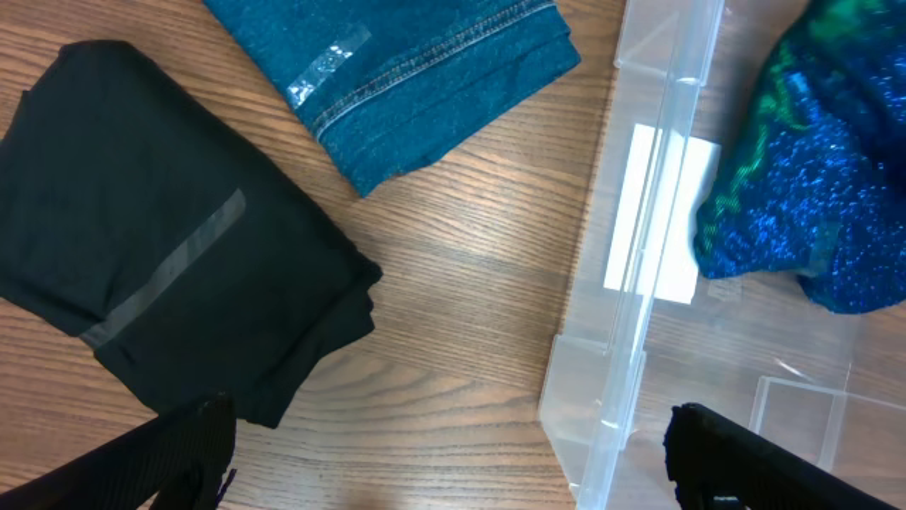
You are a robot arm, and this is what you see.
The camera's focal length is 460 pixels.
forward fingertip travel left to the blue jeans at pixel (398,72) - 233 mm.
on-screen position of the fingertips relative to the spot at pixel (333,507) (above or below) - Above.
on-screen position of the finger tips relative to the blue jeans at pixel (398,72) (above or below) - Below.
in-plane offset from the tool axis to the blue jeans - Left 35 mm and up 49 mm.
